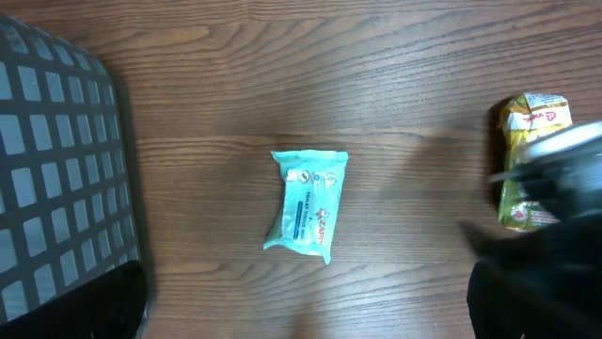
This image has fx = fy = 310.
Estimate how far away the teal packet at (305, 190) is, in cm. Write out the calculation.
Real size ~ 11.7 cm
Opposite edges: (301, 252), (309, 150)
Apparent size = sqrt((309 - 301)**2 + (252 - 150)**2) = 102 px
Distance from the camera = focal length * real size / apparent size = 310 * 11.7 / 102 = 35.6 cm
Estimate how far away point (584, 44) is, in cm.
31.0
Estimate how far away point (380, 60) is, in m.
0.329
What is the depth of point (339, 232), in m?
0.368
